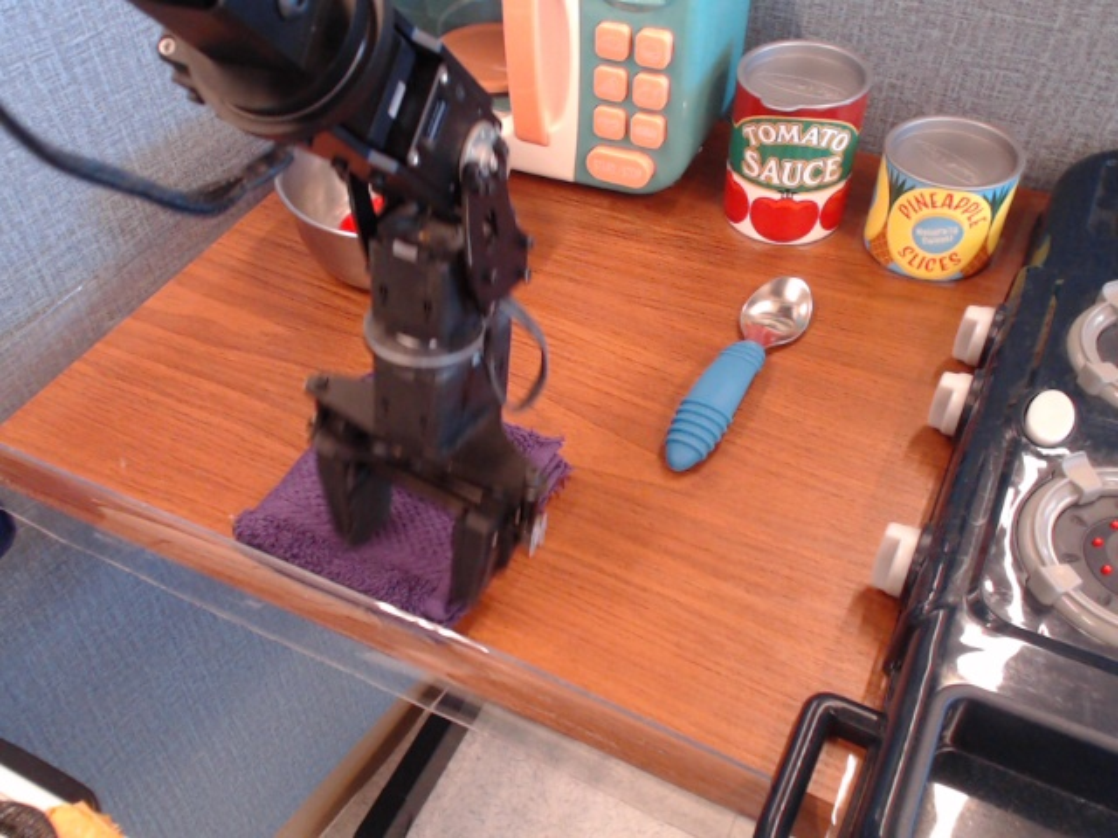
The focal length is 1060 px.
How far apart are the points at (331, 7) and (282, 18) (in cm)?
1.4
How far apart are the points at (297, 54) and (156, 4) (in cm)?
2.8
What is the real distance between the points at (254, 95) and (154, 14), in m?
0.025
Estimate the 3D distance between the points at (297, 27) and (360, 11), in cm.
1.5
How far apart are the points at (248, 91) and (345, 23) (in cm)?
2.6
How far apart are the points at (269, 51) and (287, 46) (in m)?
0.005
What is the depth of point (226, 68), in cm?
23.0
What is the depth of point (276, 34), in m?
0.214
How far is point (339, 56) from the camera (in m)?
0.227
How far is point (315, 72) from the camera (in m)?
0.227
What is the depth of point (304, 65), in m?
0.224
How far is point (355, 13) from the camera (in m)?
0.225
